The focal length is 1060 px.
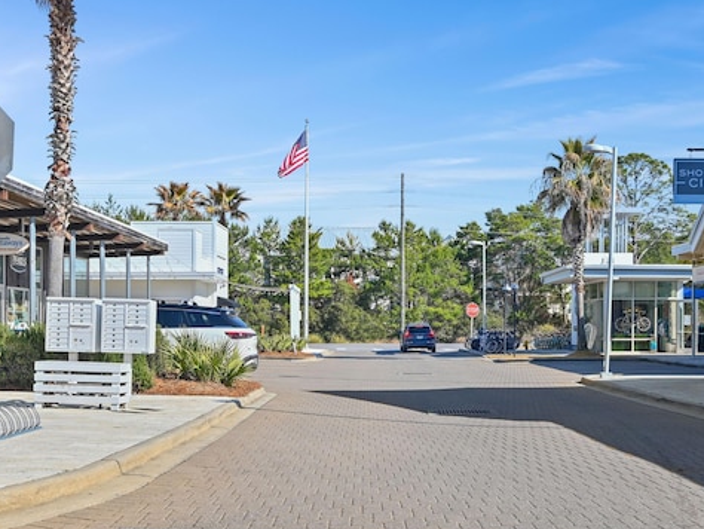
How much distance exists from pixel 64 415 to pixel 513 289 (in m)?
45.8

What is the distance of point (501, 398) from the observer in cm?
2198

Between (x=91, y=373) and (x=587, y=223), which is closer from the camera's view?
(x=91, y=373)

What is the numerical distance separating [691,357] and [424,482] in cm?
3417

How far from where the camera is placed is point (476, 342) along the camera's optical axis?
2150 inches

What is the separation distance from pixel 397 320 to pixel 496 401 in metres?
51.8

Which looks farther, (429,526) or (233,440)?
(233,440)

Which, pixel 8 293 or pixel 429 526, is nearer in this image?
pixel 429 526

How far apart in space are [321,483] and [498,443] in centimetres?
414

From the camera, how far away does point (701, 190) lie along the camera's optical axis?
790 inches

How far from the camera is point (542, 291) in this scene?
75057 mm

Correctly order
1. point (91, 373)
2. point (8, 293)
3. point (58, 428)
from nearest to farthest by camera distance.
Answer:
point (58, 428)
point (91, 373)
point (8, 293)

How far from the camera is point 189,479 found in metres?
10.7

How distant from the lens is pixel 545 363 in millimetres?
40242

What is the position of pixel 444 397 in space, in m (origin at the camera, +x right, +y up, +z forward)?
(1.95, -2.79, 22.36)

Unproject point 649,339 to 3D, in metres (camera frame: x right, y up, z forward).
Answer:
(13.81, -3.48, 49.00)

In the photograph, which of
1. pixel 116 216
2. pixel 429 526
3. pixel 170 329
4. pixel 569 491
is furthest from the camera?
pixel 116 216

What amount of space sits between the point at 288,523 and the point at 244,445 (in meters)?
5.42

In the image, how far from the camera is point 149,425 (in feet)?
46.6

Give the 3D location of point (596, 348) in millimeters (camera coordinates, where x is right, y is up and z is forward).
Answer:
(11036, -3793, 47818)

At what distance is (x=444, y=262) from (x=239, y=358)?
54.5m

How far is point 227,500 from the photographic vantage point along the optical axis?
9434 mm

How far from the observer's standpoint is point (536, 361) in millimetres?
41498
